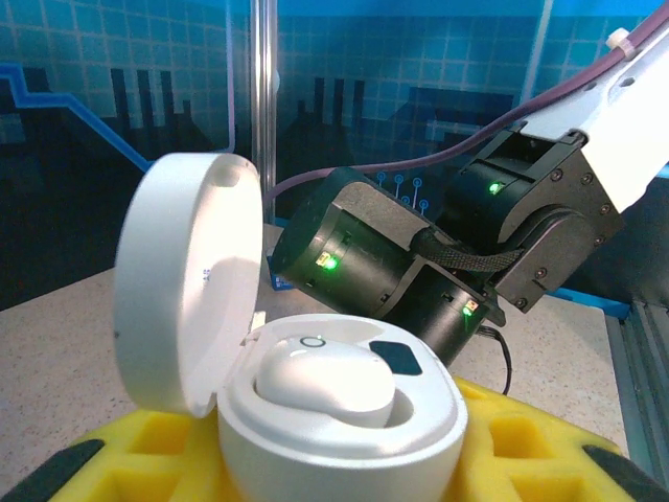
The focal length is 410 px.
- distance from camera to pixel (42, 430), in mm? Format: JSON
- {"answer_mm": 355}
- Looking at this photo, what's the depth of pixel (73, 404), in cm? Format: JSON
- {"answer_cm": 38.5}
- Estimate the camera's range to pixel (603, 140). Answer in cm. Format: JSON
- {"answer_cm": 19.3}
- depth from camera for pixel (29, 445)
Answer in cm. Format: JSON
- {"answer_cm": 34.1}
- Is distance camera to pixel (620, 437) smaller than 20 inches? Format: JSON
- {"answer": true}
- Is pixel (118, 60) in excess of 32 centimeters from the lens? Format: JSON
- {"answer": true}
